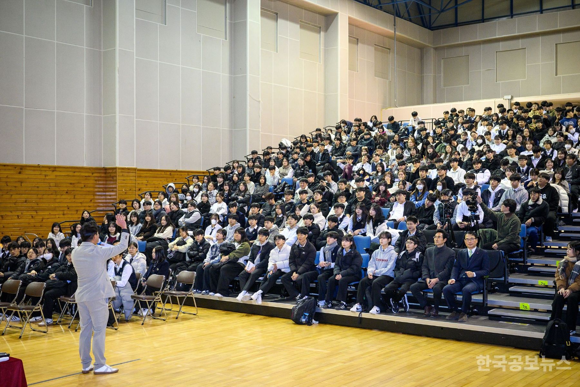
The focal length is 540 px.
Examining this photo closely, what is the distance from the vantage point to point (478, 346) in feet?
22.2

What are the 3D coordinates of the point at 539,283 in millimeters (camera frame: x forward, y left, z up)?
(7797, -3582, -1293)

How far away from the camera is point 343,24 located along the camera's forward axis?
2114 centimetres

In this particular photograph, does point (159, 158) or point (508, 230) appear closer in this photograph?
point (508, 230)

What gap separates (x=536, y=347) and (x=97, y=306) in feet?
16.5

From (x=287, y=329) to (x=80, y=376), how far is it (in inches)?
126

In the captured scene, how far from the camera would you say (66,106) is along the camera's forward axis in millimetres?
14555

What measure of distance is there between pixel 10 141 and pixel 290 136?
967 centimetres

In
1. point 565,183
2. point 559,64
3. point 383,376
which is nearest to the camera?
point 383,376

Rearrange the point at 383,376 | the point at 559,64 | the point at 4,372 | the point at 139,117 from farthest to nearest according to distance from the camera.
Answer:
the point at 559,64 > the point at 139,117 > the point at 383,376 > the point at 4,372

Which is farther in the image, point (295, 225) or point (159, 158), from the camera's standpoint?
point (159, 158)

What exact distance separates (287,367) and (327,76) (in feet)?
55.3

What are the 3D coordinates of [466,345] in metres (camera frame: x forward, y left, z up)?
(6.87, -2.23, -1.92)

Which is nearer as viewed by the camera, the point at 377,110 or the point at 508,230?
the point at 508,230

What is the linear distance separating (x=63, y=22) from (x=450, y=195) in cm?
1139

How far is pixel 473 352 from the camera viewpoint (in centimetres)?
646

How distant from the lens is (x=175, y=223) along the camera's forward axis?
40.9 ft

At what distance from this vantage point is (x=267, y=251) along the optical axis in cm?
973

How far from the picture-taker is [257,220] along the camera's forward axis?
36.2 feet

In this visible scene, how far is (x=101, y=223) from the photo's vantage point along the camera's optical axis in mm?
14750

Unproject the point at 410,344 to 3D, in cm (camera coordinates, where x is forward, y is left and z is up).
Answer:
(693, -154, -193)

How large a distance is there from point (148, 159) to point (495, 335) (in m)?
11.8

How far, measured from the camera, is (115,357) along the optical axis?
648 cm
